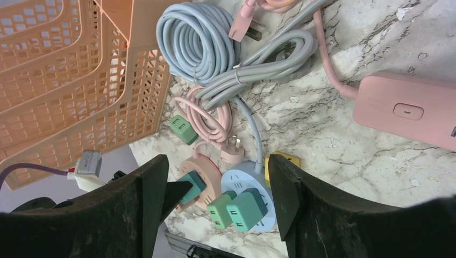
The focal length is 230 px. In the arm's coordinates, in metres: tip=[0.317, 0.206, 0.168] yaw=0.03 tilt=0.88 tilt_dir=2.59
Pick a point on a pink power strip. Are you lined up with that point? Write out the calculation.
Pink power strip: at (408, 109)
Where the gripper would land if lowered straight down: (324, 104)
Gap right in the picture ≈ 0.076 m
Gap up in the picture ≈ 0.020 m (as if seen from straight overhead; perspective puts the point's pixel below the landing spot)
Picture right, in the arm's axes = (cos(yaw), sin(yaw)) = (cos(0.03), sin(0.03)) = (1.000, 0.030)
Picture up, in the arm's axes = (-sin(yaw), cos(yaw)) = (-0.030, 1.000)
Move = gap right × picture right + gap up × picture up = 0.076 × (1.000, 0.030) + 0.020 × (-0.030, 1.000) = (0.075, 0.022) m
Goal = tip + move = (0.317, 0.206) + (0.075, 0.022) = (0.392, 0.228) m
Length of the move = √(0.075² + 0.022²) = 0.078 m
Lined up (within 0.02 m)? 0.078 ≥ 0.02, so no
